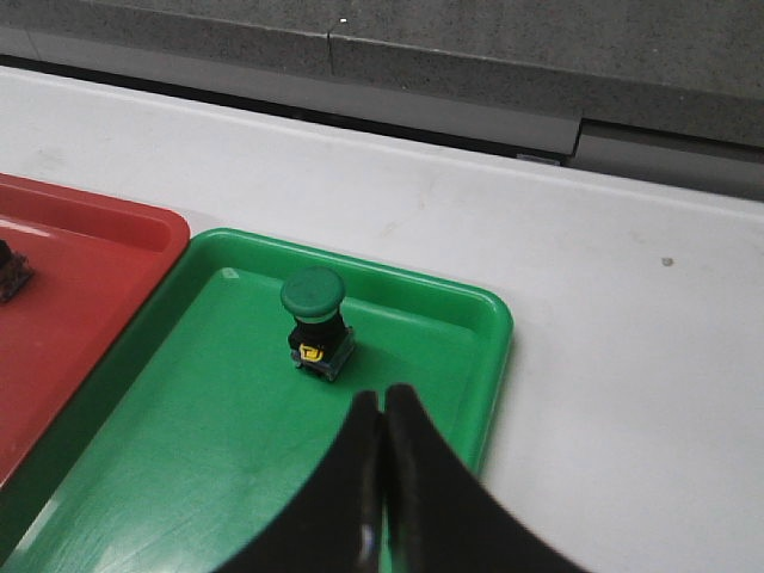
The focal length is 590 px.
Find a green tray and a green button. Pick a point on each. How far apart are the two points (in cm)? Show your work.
Green tray: pixel (219, 429), depth ≈ 37.1 cm
Green button: pixel (314, 291), depth ≈ 34.3 cm
Difference across the image ≈ 10.7 cm
Depth difference = 37.1 - 34.3 = 2.8 cm
Total distance = √(difference across the image² + depth difference²) = √(10.7² + 2.8²) = 11.1 cm
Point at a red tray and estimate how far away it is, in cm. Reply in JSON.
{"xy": [99, 251], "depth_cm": 47.4}
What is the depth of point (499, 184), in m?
0.523
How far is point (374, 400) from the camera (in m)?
0.107
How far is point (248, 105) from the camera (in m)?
0.616
